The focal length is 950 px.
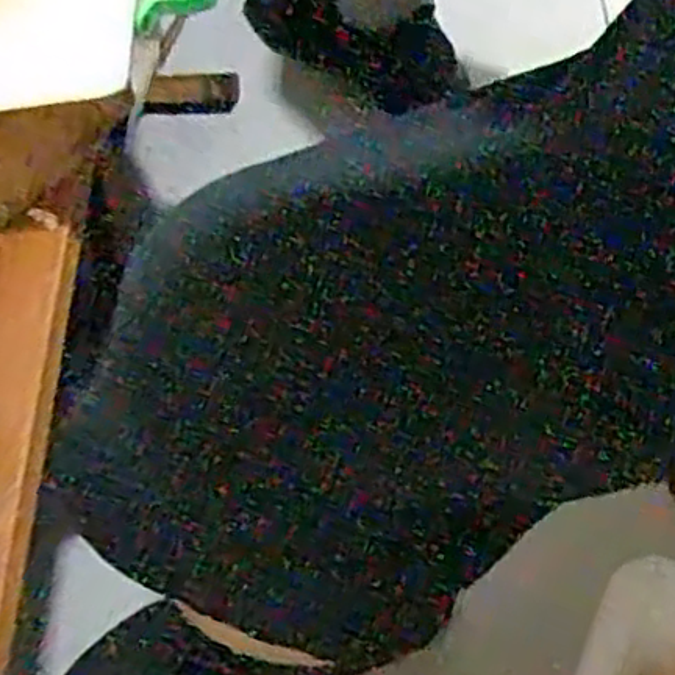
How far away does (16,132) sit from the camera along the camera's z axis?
488 mm

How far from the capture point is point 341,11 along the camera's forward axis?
0.808 m

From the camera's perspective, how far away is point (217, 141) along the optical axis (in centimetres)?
90.6

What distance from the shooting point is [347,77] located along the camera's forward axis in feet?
2.729

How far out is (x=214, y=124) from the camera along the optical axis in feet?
2.952
